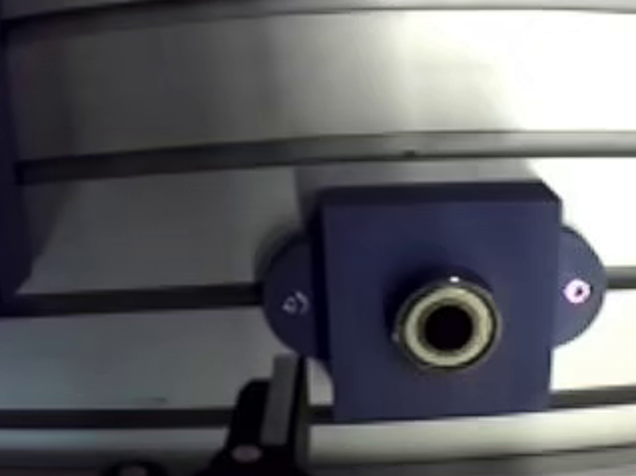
### depth of the slotted counter seen at [613, 82]
Give it in inches.
9.4 inches

### i need the depth for point [503, 50]
Give it in inches.
9.4 inches

### Compute the depth of point [377, 132] in camera coordinates. Give it in inches.
9.8 inches

### I'd like the distance from the camera to point [314, 124]. Give it in inches.
9.7 inches

